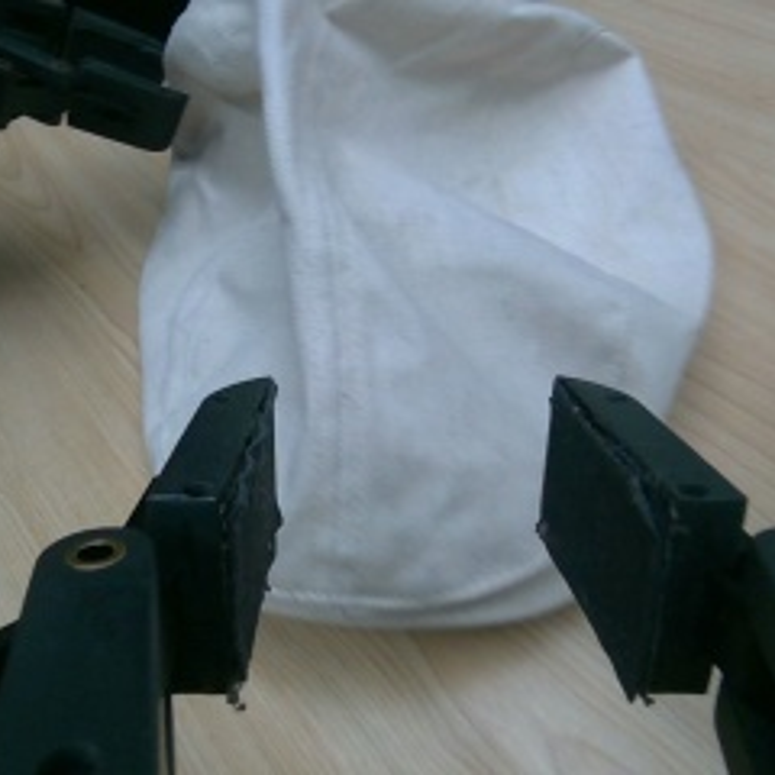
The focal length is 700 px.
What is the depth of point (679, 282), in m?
0.240
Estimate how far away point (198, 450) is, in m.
0.084
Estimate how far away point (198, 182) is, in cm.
27.1
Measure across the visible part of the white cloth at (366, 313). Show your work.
True size ≈ 19.7 cm
Opposite edges: (143, 313), (702, 313)
Size in the image = 702 − 143 = 559 px
